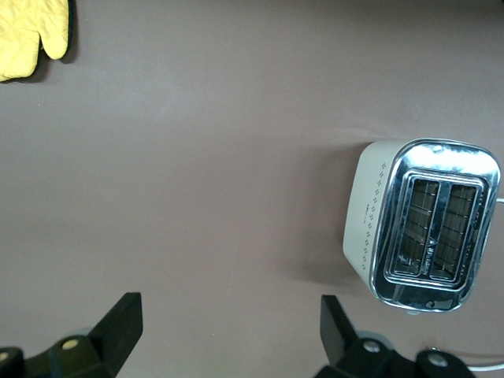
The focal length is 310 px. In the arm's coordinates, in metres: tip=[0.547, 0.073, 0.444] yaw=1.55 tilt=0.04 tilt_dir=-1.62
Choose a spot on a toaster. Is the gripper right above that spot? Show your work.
Toaster: at (424, 194)
Spot straight below the gripper: (255, 194)
Error right in the image ≈ 0.250 m
Error up in the image ≈ 0.018 m
Image right, in the arm's axes = (cos(yaw), sin(yaw)) = (cos(1.55), sin(1.55)) = (0.021, 1.000)
Image up, in the arm's axes = (-sin(yaw), cos(yaw)) = (-1.000, 0.021)
Move = error right × image right + error up × image up = 0.250 × (0.021, 1.000) + 0.018 × (-1.000, 0.021) = (-0.013, 0.250) m
Target = tip + move = (0.547, 0.073) + (-0.013, 0.250) = (0.534, 0.323) m
Distance to move = √((-0.013)² + 0.250²) = 0.250 m
Lined up (within 0.02 m)? 0.250 ≥ 0.02, so no
